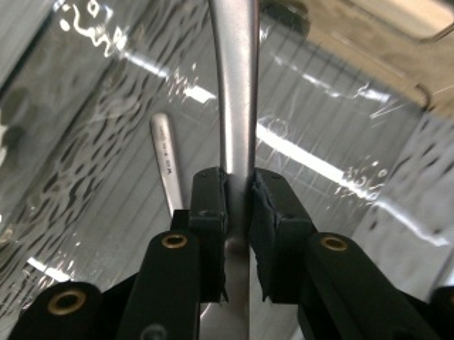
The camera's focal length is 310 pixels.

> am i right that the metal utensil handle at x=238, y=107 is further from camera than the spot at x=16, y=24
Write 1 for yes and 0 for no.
0
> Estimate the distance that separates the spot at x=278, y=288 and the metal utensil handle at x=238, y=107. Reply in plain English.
I get 4.9 centimeters.
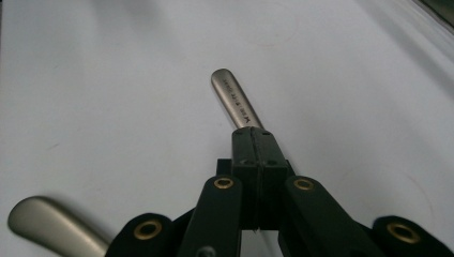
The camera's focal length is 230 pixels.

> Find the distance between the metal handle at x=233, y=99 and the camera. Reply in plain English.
12.6 centimeters.
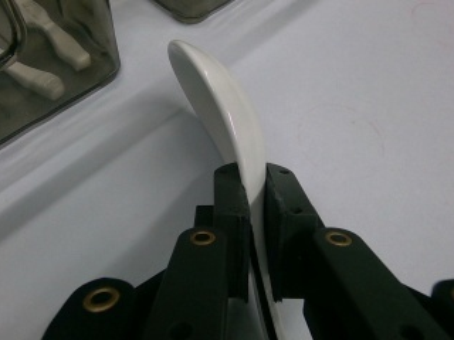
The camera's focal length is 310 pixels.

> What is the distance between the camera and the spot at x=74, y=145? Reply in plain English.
Roughly 11.7 centimeters.
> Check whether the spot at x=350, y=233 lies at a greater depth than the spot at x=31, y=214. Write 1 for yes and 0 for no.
0
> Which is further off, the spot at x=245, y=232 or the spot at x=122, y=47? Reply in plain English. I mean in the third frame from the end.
The spot at x=122, y=47 is farther.
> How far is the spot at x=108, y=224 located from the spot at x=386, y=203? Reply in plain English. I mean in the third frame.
The distance is about 10.7 centimeters.
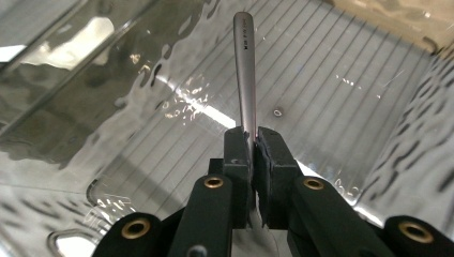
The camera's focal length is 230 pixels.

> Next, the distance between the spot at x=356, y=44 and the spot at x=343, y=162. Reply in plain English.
I get 10.1 centimeters.
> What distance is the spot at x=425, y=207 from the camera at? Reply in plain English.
Maybe 9.6 centimeters.
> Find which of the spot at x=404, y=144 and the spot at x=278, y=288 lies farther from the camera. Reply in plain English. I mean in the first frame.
The spot at x=404, y=144, I'd say.
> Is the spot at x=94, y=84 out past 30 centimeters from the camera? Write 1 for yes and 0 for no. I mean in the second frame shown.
0
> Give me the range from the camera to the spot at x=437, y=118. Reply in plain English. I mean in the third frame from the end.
It's about 11.3 centimeters away.
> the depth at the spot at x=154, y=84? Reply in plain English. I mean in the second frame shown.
Roughly 13.6 centimeters.
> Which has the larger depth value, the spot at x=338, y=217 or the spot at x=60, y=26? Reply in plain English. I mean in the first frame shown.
The spot at x=338, y=217 is farther.
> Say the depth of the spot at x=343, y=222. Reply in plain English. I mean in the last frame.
The spot at x=343, y=222 sits about 5.4 centimeters away.
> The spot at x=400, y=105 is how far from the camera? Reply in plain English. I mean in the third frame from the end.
11.8 centimeters or so.
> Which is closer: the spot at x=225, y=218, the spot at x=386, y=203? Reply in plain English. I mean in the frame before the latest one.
Pretty sure it's the spot at x=225, y=218.
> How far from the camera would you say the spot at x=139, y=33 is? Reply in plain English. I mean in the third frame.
14.8 centimeters.
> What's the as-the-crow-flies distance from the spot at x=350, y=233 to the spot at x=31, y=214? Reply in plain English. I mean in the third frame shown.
Approximately 10.0 centimeters.
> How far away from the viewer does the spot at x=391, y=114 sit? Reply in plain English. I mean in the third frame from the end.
It's roughly 11.6 centimeters from the lens.
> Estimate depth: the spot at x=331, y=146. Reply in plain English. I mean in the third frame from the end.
I'd say 11.2 centimeters.
